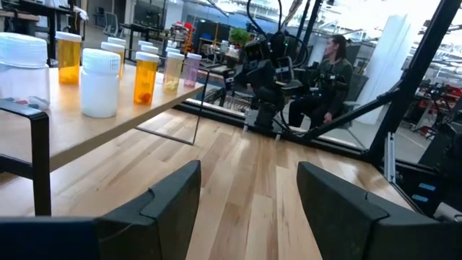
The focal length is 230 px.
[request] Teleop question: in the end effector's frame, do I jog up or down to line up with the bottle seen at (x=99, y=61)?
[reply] up
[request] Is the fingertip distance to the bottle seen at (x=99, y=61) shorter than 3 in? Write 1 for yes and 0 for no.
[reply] 0
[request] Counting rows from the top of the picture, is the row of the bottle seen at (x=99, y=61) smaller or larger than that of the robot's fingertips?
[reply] smaller
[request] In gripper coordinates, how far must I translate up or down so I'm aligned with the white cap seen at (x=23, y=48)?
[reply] 55 mm up
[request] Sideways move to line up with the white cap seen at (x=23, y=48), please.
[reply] 174 mm to the left
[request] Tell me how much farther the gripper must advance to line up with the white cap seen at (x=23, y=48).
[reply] 96 mm
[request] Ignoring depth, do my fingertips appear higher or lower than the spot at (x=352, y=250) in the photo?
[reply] higher
